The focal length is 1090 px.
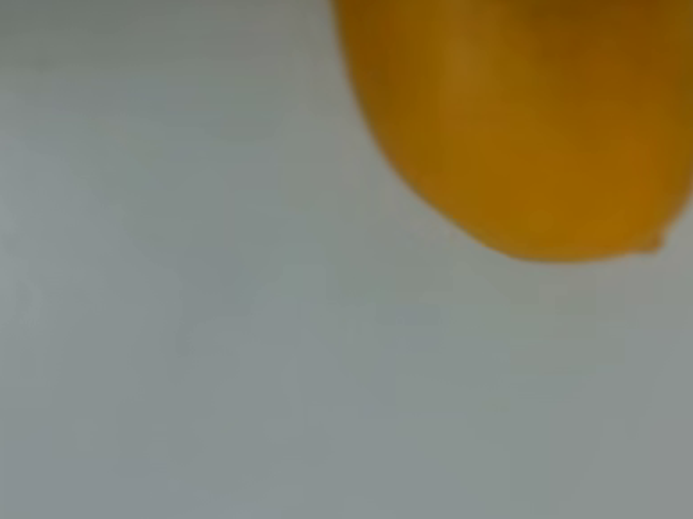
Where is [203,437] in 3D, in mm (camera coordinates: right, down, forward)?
(-35, 44, 265)

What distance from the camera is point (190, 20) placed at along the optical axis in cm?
22.3

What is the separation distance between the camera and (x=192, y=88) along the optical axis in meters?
0.23

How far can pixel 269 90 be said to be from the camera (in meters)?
0.23

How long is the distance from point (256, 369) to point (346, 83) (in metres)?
0.07

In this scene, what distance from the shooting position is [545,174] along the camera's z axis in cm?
20.4

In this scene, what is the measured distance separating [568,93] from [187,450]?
12.9cm

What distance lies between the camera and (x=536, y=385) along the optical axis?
0.869ft

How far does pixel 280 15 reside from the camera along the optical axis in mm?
223

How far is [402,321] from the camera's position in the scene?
255 millimetres

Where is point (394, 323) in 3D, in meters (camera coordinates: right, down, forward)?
(0.011, 0.015, 0.255)

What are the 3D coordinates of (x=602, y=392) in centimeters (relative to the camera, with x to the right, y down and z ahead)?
(6.1, 3.2, 26.7)

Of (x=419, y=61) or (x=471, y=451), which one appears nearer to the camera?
(x=419, y=61)

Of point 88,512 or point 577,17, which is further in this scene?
point 88,512

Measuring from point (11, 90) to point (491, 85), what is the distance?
0.326 feet

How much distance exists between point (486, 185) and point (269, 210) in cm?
5.5

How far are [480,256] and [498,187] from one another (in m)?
0.04

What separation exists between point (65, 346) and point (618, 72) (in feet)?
0.45

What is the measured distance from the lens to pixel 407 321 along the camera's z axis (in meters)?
0.26

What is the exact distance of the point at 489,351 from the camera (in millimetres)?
260
